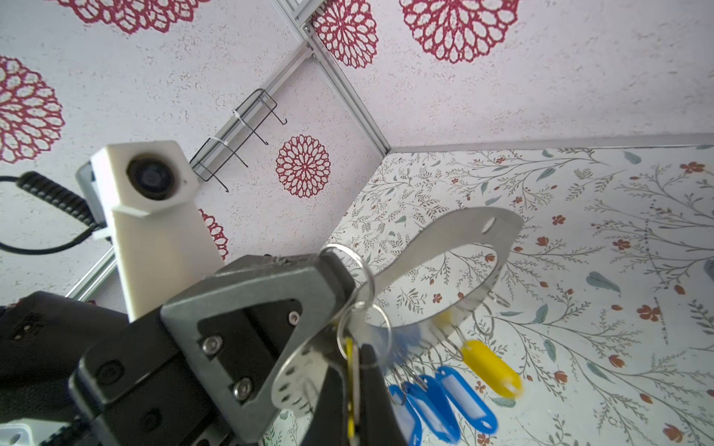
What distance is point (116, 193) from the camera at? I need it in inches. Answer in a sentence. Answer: Measured from the camera, point (116, 193) is 4.3 inches away.
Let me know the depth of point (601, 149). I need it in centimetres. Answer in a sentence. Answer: Point (601, 149) lies at roughly 39.4 centimetres from the camera.
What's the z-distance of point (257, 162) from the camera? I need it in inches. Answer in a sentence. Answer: The distance from the camera to point (257, 162) is 26.0 inches.
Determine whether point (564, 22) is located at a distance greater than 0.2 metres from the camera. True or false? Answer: True
